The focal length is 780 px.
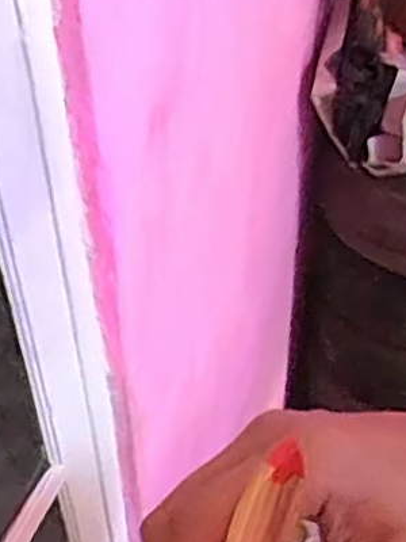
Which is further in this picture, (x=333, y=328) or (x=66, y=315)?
(x=333, y=328)

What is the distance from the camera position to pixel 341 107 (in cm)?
140.5

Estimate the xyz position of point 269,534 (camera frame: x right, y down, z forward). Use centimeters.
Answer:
(1.9, 7.7, 21.9)

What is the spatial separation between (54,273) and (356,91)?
0.875m

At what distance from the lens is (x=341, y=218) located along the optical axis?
1.525m

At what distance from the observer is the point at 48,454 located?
0.685 metres

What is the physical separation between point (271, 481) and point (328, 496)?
1.10 inches

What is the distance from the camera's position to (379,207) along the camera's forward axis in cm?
149.6

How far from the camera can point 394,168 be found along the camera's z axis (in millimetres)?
1466

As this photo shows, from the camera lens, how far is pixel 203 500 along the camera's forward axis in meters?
0.227

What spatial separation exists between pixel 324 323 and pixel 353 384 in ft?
0.540

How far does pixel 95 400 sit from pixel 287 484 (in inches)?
22.88

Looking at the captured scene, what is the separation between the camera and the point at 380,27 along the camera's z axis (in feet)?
4.676

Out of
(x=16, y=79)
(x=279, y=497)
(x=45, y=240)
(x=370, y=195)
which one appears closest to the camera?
(x=279, y=497)

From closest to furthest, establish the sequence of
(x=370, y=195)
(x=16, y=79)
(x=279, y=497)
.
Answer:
(x=279, y=497), (x=16, y=79), (x=370, y=195)

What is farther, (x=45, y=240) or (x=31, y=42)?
(x=45, y=240)

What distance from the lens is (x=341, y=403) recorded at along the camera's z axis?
5.483ft

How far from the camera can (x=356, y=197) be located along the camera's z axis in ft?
4.938

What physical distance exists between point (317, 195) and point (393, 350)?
38.4 cm

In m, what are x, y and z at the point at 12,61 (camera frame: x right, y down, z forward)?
(-0.120, -0.131, 0.531)

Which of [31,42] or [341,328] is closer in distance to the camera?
[31,42]

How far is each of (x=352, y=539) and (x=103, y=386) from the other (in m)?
0.554

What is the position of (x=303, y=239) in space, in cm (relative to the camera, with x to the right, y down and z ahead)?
(20.0, -6.2, 154.0)
